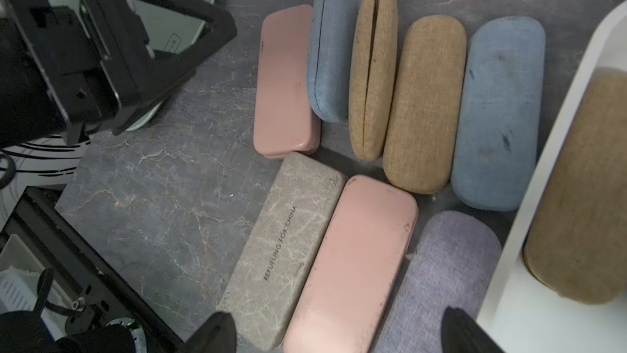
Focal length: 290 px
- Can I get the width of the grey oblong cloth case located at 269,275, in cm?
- I'd put it at 6.5 cm.
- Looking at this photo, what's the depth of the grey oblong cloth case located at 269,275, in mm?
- Its depth is about 264 mm.
